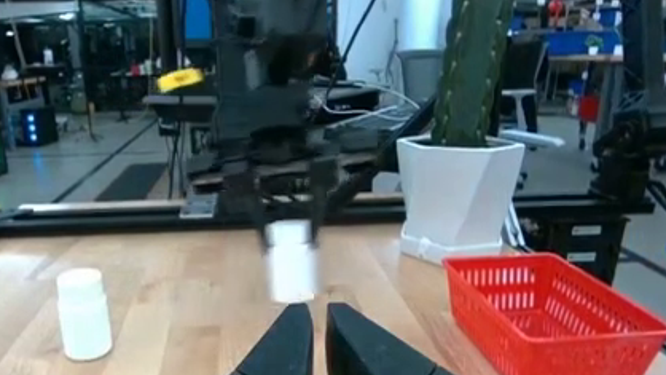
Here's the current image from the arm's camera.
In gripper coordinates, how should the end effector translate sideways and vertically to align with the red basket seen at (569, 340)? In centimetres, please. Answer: right by 20.2 cm, down by 14.1 cm
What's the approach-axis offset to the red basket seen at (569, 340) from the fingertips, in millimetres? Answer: 216 mm
